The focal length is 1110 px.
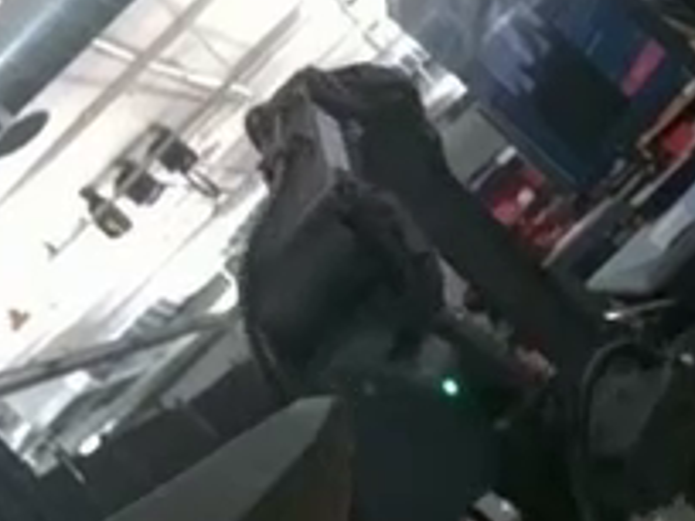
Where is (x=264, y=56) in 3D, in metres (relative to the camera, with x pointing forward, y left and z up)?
(5.031, 0.349, 0.909)

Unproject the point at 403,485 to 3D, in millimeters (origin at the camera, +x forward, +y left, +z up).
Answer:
(410, -22, -82)

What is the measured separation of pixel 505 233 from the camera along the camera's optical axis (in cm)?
71.9

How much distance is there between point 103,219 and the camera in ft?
16.184

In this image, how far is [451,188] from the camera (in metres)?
0.714

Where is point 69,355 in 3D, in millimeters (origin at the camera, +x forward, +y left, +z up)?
(4832, 1120, -394)

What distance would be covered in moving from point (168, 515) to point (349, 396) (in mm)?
339

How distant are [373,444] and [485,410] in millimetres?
52

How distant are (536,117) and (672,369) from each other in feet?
3.468

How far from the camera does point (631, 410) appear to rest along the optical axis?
17.22 inches

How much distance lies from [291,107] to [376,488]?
0.889 ft

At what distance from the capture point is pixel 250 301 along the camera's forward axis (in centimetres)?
49.2

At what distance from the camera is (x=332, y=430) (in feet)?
0.337

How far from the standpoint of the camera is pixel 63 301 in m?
4.855

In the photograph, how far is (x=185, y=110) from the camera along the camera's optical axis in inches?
198.20

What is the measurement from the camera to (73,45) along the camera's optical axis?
153.50 inches
